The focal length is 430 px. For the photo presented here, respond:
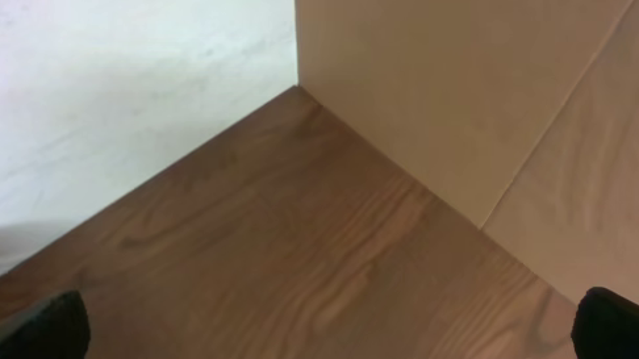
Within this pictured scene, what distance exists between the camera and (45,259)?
24.15 inches

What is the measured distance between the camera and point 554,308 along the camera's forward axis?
0.563 m

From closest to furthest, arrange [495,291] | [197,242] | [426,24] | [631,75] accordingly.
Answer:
1. [631,75]
2. [426,24]
3. [495,291]
4. [197,242]

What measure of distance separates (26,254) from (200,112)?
0.311 meters

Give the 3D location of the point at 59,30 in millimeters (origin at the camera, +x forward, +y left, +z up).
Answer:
(444, 265, 152)

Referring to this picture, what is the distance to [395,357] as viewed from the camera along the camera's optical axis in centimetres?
53.5

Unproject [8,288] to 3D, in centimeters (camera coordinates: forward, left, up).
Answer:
(59.2, 41.7, -14.6)

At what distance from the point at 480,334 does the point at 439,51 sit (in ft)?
1.188

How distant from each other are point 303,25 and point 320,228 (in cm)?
31.6

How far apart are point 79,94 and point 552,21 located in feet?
1.666

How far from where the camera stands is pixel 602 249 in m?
0.468

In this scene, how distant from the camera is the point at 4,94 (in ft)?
1.474

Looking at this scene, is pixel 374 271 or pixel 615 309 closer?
pixel 615 309

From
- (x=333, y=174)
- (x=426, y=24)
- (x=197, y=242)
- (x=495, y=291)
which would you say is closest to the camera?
(x=426, y=24)

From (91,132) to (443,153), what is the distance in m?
0.464

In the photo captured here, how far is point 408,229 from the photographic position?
0.631 metres

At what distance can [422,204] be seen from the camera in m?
0.654

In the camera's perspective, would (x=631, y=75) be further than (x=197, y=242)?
No

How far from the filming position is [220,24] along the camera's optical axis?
0.581 m

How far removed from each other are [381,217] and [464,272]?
0.464 feet

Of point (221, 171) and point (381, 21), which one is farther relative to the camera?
point (221, 171)

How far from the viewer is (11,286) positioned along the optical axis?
59.4 centimetres

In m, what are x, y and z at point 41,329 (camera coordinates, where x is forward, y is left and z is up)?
(0.082, 0.052, -0.028)
